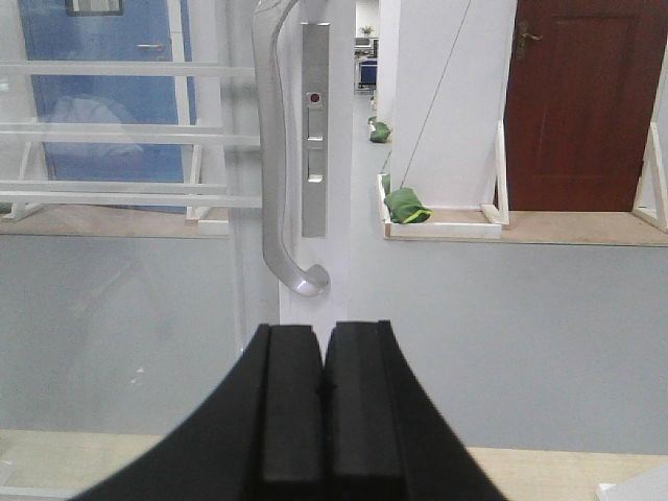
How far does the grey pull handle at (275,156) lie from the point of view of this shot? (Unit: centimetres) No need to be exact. Close to 47 cm.
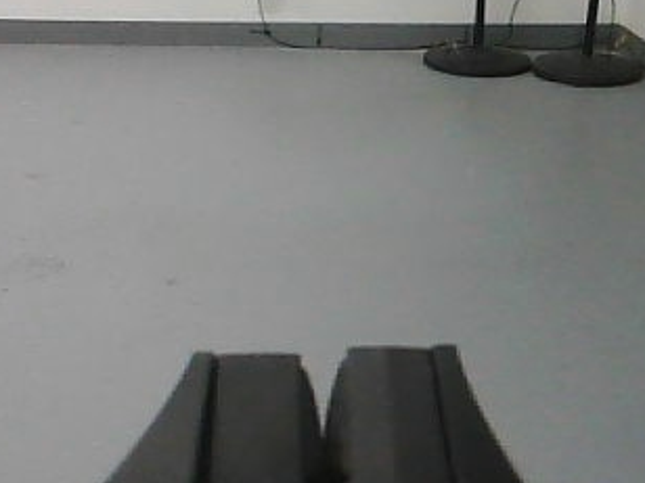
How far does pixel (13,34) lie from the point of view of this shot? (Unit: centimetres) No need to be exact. Close to 385 cm.
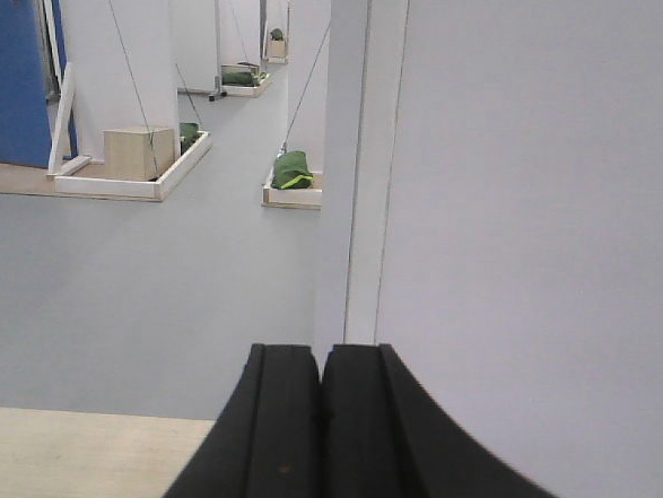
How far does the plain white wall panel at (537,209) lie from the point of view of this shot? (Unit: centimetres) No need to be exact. Close to 51 cm.
